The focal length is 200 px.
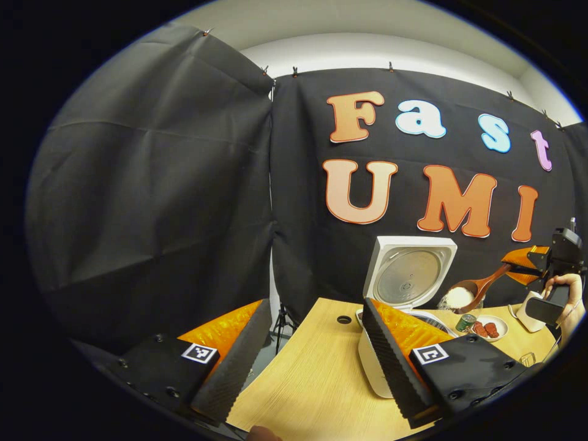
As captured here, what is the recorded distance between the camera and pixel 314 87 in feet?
2.429

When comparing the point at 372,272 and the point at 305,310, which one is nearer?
the point at 372,272

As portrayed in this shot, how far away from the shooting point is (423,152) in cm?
59.1

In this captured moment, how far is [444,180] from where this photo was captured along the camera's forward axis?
1.857ft

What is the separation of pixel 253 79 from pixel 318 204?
0.744 meters

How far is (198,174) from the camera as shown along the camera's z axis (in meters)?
0.542

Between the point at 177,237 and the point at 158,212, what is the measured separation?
10.5 centimetres

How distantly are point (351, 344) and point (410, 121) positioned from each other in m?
0.962

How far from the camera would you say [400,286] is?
1.240 feet

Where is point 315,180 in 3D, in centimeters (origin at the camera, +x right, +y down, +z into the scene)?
(9.3, -19.7, 84.0)

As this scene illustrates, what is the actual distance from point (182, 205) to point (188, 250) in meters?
0.154

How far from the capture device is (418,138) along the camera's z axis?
590mm

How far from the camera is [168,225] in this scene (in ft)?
1.525

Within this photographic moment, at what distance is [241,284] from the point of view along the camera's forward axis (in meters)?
0.779

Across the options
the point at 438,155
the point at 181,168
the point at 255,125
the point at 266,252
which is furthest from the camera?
the point at 266,252

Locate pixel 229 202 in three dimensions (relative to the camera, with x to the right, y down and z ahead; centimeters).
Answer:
(-23.5, -7.4, 68.6)

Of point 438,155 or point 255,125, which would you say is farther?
point 255,125

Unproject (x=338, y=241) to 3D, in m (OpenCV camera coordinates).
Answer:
(0.189, 0.103, 0.819)

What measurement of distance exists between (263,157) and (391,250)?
0.696 meters

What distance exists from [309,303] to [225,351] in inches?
41.62

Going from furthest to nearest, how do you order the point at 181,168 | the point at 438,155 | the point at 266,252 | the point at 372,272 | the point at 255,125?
the point at 266,252 > the point at 255,125 > the point at 438,155 > the point at 181,168 > the point at 372,272

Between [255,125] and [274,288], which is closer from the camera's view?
[255,125]

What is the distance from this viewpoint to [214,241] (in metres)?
0.634
